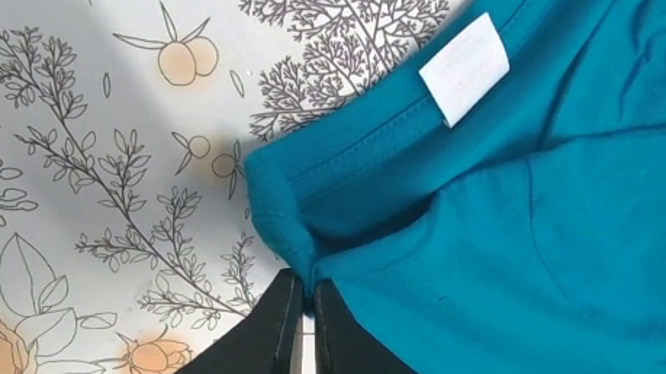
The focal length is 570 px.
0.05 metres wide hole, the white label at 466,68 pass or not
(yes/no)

Yes.

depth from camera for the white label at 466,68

Looks like 16.4 centimetres.

